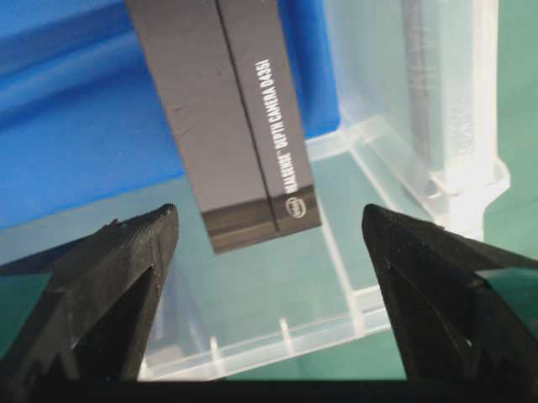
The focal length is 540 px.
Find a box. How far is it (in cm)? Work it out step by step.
Position in the image: (228, 110)
Endpoints: (171, 127), (295, 92)
Span in the image = √((295 − 171)² + (127 − 92)²) = 129 px
True span ≈ 5.2 cm
Distance from the camera = focal length × true span ÷ span in the image = 540 × 5.2 ÷ 129 = 21.8 cm
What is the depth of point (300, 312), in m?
0.232
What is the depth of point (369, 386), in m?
0.068
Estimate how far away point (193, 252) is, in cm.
28.7
